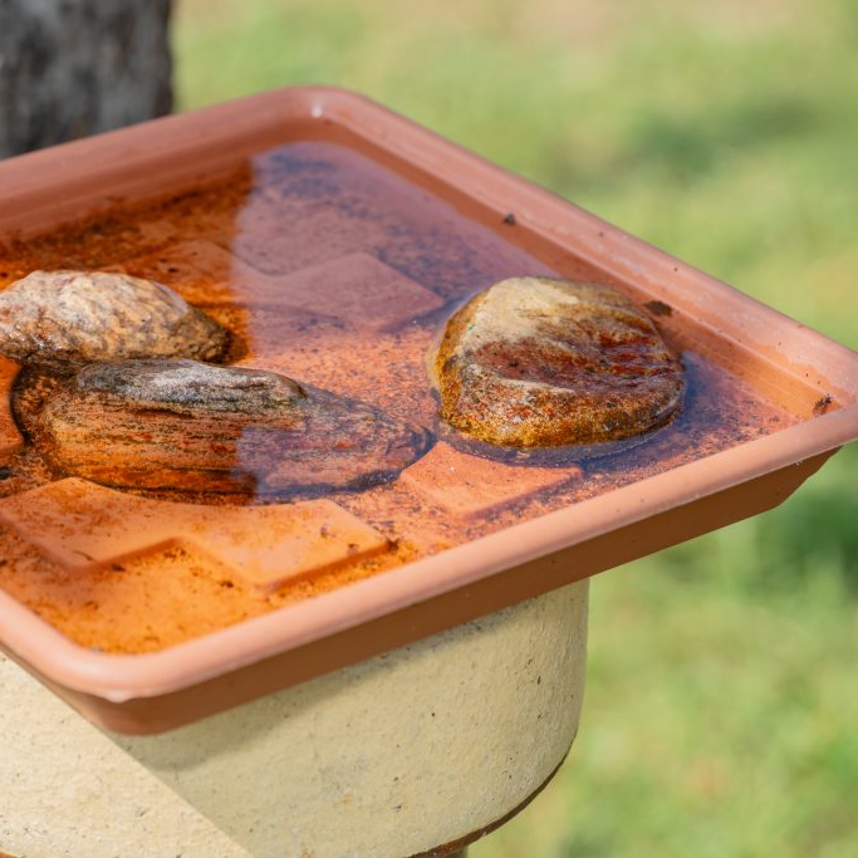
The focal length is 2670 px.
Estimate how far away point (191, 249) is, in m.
0.944
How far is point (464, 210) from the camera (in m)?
0.985
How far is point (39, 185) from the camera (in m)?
0.961
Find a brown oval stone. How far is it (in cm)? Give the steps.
Pixel: (217, 430)
Edge pixels: (40, 418), (430, 445)
Size in the image = √((430 - 40)² + (445 - 418)²) = 391 px
Physical size ≈ 12.0 cm
Depth = focal length × physical size / size in the image = 2670 × 12.0 / 391 = 81.9 cm
